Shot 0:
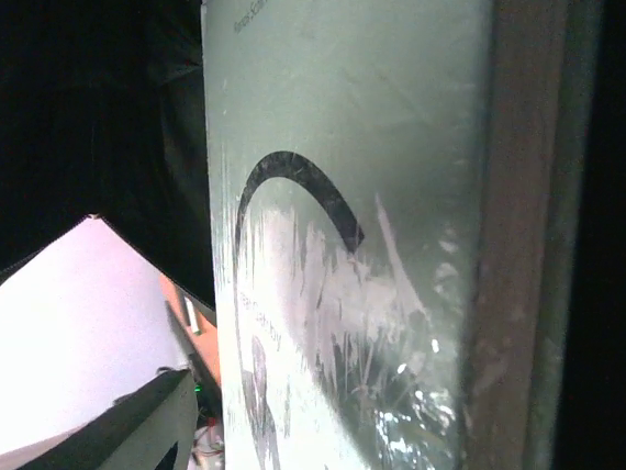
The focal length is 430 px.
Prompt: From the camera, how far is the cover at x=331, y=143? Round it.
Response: 8cm

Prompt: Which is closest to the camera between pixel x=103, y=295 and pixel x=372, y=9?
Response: pixel x=372, y=9

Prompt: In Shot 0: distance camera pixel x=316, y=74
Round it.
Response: 8cm

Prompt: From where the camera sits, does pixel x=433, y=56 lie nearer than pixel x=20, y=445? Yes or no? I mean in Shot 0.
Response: yes

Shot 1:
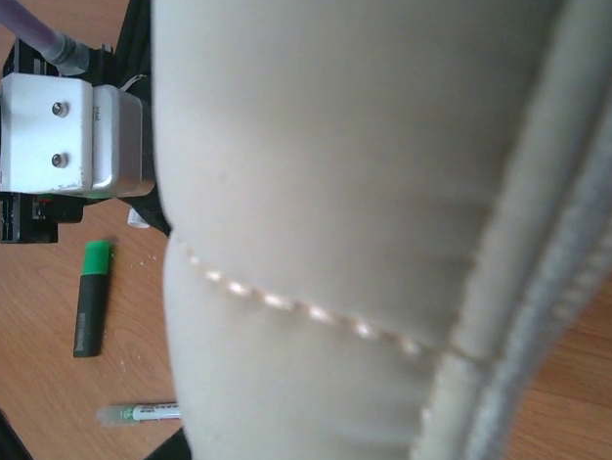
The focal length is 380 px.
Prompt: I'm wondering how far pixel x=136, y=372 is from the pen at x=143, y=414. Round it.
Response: 4cm

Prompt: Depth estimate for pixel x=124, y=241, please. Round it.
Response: 37cm

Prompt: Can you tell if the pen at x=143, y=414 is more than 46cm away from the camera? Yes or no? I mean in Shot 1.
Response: no

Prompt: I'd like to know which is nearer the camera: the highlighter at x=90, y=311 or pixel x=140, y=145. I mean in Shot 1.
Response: pixel x=140, y=145

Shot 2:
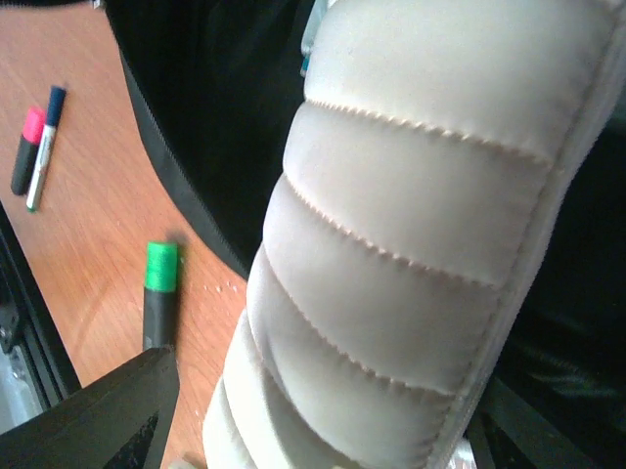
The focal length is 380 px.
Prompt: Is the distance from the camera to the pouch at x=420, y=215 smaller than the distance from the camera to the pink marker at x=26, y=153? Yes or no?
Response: yes

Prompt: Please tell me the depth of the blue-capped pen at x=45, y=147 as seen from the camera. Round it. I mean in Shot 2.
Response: 40cm

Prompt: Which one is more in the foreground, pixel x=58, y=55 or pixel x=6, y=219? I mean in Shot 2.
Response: pixel x=58, y=55

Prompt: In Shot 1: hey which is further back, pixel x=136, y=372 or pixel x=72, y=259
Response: pixel x=72, y=259

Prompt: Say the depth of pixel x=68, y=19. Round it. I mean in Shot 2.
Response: 40cm

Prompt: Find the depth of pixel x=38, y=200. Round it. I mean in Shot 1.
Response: 18cm

